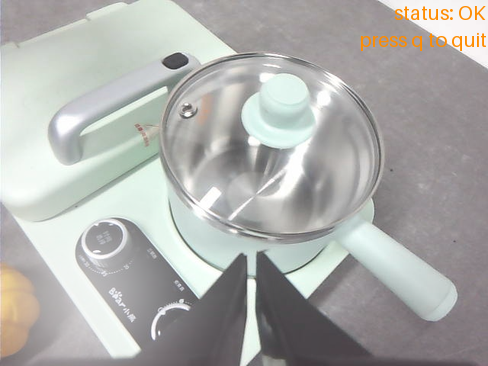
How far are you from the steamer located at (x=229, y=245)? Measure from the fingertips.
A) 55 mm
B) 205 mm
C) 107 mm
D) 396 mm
C
